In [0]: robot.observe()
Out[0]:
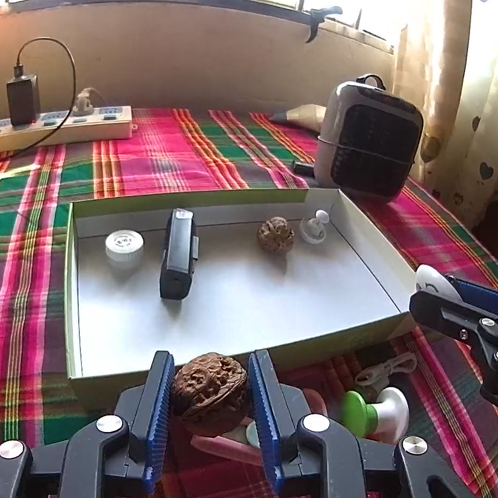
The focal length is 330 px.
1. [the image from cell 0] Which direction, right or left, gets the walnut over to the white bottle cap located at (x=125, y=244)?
Left.
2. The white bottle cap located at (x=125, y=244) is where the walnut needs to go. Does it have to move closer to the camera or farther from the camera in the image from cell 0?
Farther.
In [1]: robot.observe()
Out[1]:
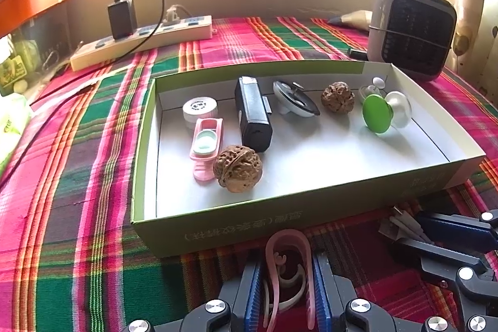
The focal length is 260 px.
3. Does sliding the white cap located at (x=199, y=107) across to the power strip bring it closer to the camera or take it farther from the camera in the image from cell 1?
Farther.
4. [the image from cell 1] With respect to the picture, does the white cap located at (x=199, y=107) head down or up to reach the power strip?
Up.
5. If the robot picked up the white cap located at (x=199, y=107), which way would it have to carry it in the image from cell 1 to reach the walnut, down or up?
Down.
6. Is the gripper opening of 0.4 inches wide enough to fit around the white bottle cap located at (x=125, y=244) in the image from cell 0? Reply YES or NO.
NO.
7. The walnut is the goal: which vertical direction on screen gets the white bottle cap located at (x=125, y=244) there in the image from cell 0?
Down.
